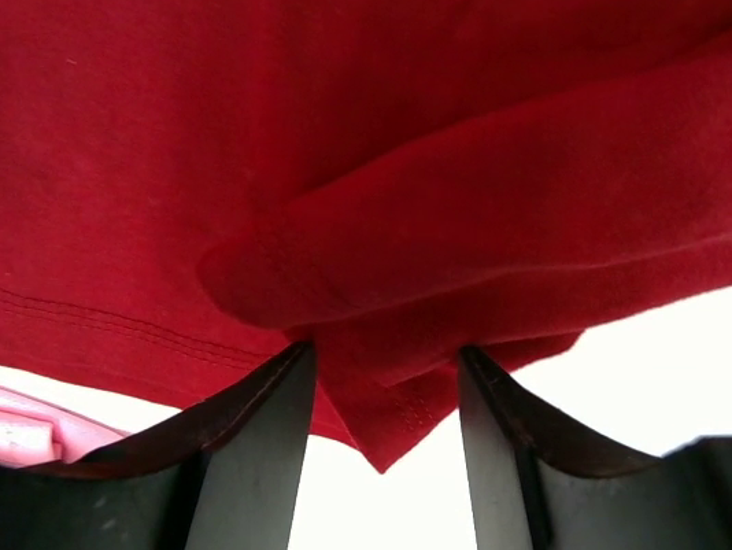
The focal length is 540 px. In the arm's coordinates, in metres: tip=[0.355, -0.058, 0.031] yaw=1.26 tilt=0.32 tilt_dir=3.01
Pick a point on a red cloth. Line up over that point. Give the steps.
Red cloth: at (403, 162)
Going straight down, the gripper lands at: (385, 356)
Offset right in the picture ≈ 0.004 m
Offset up in the picture ≈ 0.055 m
Picture right, in the arm's axes = (cos(yaw), sin(yaw)) = (cos(1.26), sin(1.26)) = (0.306, 0.952)
Picture up, in the arm's axes = (-sin(yaw), cos(yaw)) = (-0.952, 0.306)
Move = offset right × picture right + offset up × picture up = 0.004 × (0.306, 0.952) + 0.055 × (-0.952, 0.306) = (-0.051, 0.021) m
New position = tip + move = (0.355, -0.058) + (-0.051, 0.021) = (0.304, -0.037) m
Length of the move = √((-0.051)² + 0.021²) = 0.055 m
Lined up already (within 0.02 m)? 0.055 ≥ 0.02, so no
